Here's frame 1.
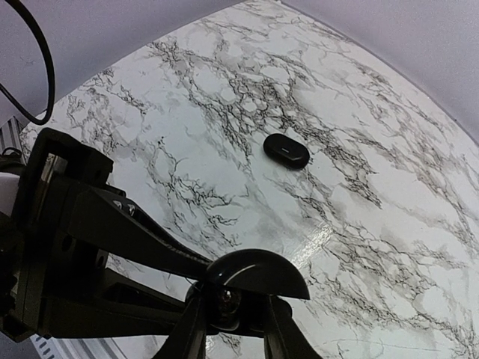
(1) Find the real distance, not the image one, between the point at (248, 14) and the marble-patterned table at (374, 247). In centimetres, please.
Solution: 56.6 centimeters
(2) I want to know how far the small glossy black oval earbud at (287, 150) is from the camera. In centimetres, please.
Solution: 34.1 centimeters
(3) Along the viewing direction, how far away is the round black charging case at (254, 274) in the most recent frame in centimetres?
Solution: 9.2 centimeters
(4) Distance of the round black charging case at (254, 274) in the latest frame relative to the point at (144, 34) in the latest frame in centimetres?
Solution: 62.3 centimeters
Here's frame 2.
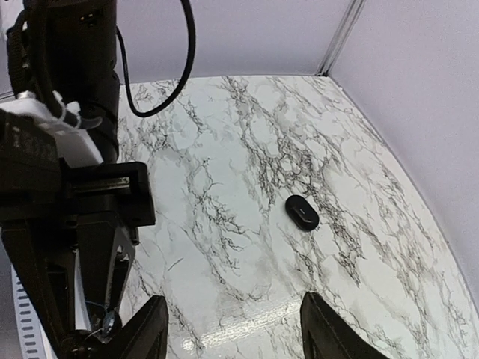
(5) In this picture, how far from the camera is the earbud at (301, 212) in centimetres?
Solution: 40.1 centimeters
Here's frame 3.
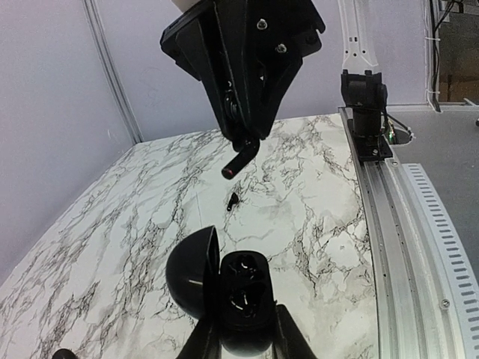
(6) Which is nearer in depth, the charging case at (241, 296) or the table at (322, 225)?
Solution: The charging case
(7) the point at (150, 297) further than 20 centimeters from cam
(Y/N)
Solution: Y
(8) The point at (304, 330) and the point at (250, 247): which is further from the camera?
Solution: The point at (250, 247)
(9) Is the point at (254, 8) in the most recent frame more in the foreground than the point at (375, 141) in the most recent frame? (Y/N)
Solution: Y
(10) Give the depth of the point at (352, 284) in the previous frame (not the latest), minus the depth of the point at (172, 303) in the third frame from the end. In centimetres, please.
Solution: 25.1 centimeters
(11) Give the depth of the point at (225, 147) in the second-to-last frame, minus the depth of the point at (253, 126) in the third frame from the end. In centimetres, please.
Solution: 8.7 centimeters
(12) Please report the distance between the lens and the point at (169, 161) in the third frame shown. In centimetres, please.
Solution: 64.0 centimeters
